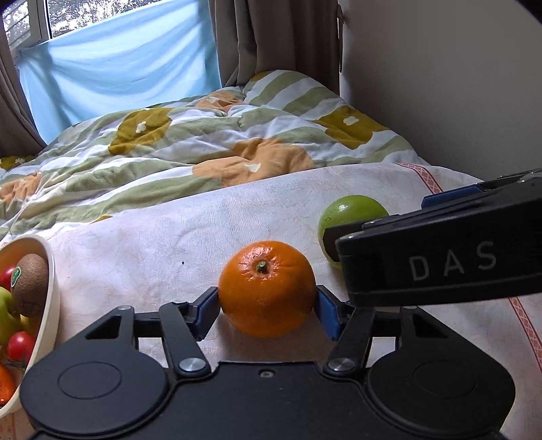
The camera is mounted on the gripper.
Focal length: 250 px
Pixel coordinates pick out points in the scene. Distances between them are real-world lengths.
How far from point (125, 176) is point (265, 194)? Reply in plain English.
Answer:
Straight-line distance, point (265, 194) to point (125, 176): 54.7 centimeters.
Depth to point (265, 194), please. Reply in plain English.
Answer:
The camera's distance to point (265, 194) comes out to 24.7 centimeters.
How far away from the viewer does point (125, 176) sit? Reply in plain English.
Answer:
Looking through the camera, point (125, 176) is about 61.0 centimeters away.
